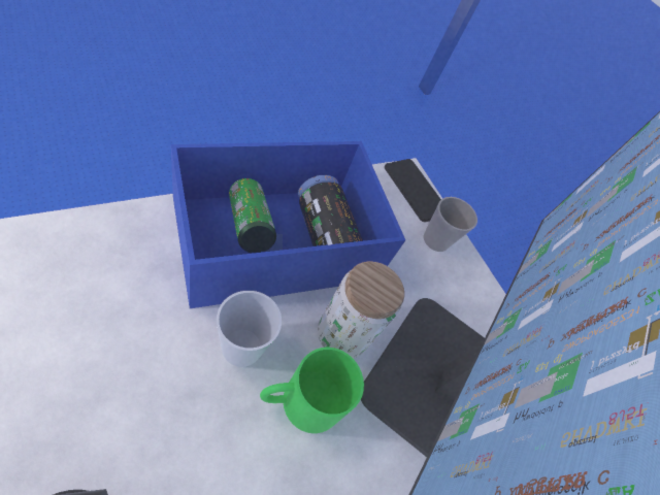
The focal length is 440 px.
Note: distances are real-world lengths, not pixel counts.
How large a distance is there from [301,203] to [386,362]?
0.931ft

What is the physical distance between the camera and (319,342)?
2.101 feet

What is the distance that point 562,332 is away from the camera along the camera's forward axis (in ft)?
1.18

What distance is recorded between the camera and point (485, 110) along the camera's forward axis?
226.5cm

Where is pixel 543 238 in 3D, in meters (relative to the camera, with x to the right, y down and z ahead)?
(0.299, -0.012, 0.613)

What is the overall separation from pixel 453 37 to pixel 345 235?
167.3cm

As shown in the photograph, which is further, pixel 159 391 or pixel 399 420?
pixel 399 420

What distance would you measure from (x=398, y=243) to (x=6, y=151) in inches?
54.92

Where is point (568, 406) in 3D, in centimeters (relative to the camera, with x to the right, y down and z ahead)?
(15.1, 10.1, 27.8)

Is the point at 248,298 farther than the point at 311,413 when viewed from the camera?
Yes

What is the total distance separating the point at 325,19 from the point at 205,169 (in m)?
2.02

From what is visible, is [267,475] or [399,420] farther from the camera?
[399,420]

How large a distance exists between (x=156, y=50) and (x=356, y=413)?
181.7 cm

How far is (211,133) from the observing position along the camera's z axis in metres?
1.67

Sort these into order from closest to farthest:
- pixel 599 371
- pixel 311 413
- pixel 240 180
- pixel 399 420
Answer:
1. pixel 599 371
2. pixel 311 413
3. pixel 399 420
4. pixel 240 180

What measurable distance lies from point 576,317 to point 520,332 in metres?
0.10

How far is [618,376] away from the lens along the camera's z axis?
0.830 ft

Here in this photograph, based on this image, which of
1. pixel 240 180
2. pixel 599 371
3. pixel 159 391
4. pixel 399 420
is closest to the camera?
pixel 599 371

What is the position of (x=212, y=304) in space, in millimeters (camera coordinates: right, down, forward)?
(-168, 82, 628)

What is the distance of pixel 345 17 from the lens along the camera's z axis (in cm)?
242.4

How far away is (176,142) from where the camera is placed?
5.254 ft

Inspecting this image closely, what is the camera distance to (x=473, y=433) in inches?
15.04

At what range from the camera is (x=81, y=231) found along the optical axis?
64.0 cm
